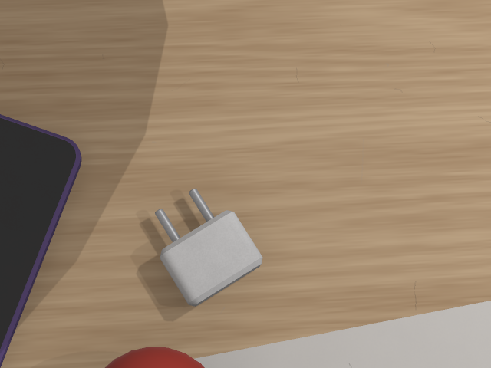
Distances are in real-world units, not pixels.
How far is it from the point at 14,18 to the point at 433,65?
216 mm

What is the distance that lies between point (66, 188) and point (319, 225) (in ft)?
0.408

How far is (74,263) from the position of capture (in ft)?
1.405

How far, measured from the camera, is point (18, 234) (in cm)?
42.1

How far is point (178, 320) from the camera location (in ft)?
1.395

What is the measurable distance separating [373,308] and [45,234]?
6.34 inches

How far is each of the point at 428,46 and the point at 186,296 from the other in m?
0.181

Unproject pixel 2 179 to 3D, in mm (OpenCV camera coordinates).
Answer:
(-116, -2, 426)

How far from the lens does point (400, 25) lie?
465 mm

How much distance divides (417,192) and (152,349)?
0.156 metres

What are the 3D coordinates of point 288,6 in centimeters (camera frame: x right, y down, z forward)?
(2.2, -9.2, 46.3)

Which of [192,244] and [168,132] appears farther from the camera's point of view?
[168,132]

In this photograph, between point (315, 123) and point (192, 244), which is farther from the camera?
point (315, 123)

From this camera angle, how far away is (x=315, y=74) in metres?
0.456

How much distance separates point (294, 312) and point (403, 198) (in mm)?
79

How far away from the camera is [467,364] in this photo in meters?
0.429

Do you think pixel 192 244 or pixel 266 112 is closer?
pixel 192 244

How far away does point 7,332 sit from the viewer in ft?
1.349

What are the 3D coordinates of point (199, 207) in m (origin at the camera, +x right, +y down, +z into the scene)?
(-0.022, 0.011, 0.427)

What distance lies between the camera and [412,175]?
1.469ft

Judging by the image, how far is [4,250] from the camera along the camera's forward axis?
1.374 ft
